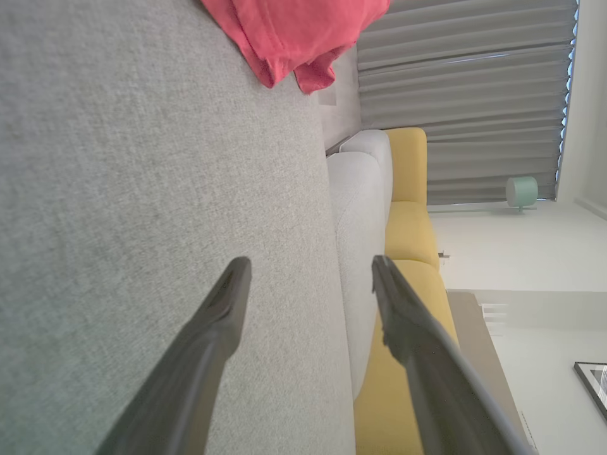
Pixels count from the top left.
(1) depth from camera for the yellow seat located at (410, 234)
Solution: 2.027 m
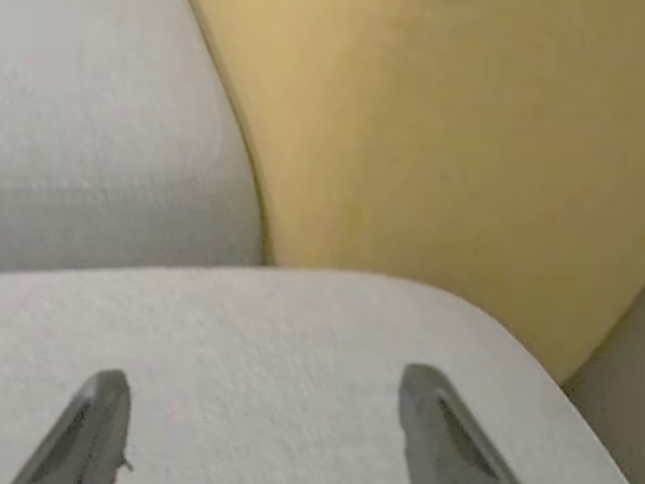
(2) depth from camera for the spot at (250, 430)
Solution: 0.256 m
